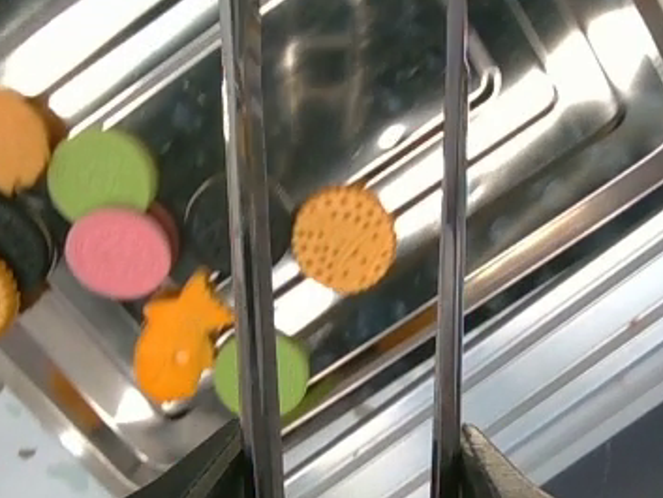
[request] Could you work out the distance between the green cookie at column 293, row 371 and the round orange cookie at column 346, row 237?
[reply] 6.9cm.
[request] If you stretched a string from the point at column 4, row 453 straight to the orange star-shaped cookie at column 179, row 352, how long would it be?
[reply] 11.0cm.
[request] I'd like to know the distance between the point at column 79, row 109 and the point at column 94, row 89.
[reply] 1.1cm.
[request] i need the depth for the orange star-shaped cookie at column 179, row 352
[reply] 33.8cm.
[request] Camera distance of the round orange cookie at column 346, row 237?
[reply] 33.0cm.
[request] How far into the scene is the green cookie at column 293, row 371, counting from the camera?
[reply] 34.7cm.
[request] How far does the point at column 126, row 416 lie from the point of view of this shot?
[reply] 36.2cm.
